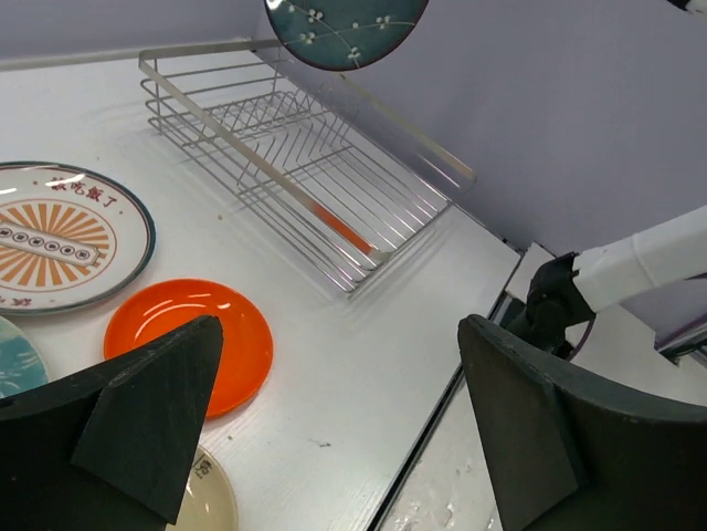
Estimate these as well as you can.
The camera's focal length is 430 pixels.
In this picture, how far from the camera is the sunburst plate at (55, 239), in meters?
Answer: about 0.432m
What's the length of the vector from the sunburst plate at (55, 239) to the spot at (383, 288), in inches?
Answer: about 14.9in
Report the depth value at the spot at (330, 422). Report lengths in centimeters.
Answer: about 43.0cm
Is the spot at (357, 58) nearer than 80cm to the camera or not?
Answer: yes
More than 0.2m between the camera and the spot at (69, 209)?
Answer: yes
